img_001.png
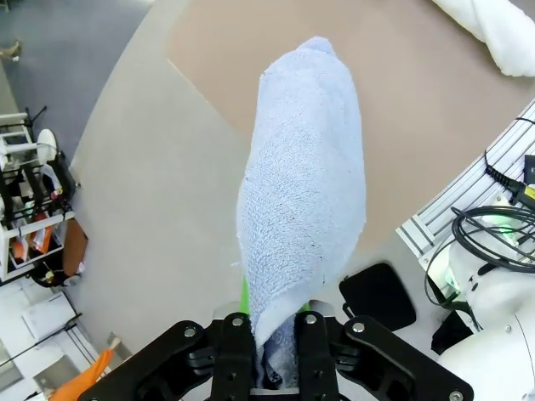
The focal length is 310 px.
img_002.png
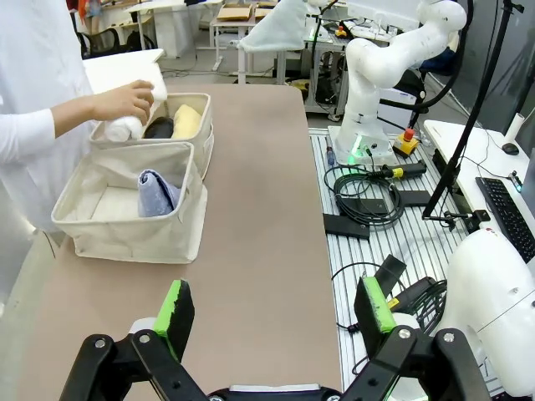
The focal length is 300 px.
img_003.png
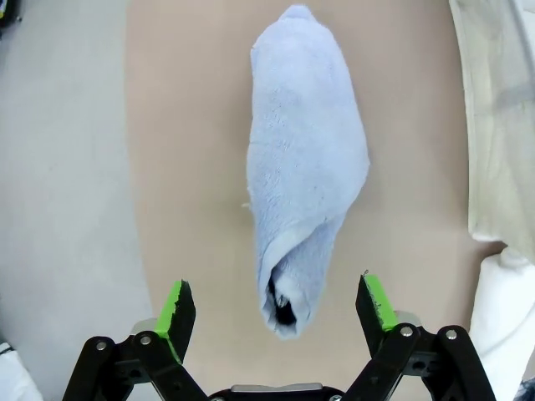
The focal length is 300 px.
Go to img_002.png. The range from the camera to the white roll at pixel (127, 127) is six hundred two millimetres.
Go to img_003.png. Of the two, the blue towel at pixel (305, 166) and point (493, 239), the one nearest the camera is the blue towel at pixel (305, 166).
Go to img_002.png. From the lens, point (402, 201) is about eight hundred eighty-five millimetres away.
